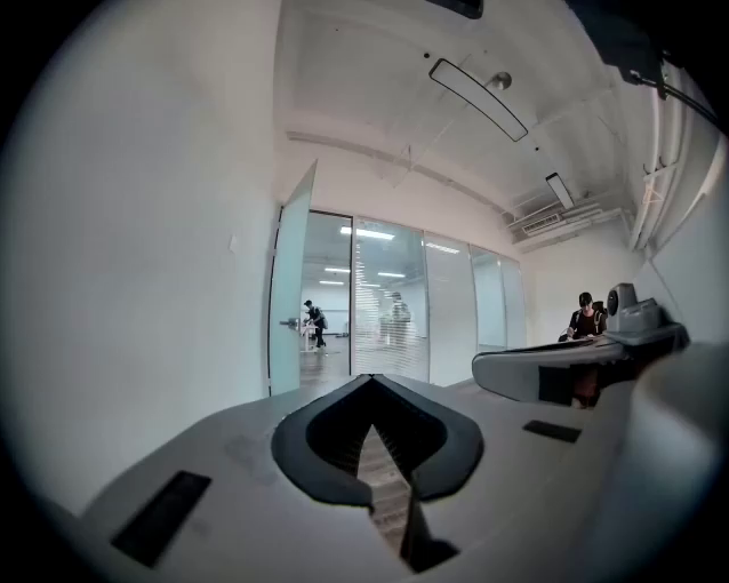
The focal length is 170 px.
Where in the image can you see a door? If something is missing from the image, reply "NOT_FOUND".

(293,300)

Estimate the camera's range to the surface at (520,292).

From the viewpoint of this photo, the surface at (520,292) is 10.8 ft away.

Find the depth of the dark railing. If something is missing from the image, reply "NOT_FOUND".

NOT_FOUND

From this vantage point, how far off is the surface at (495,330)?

The distance from the camera to the surface at (495,330) is 9.1 ft.

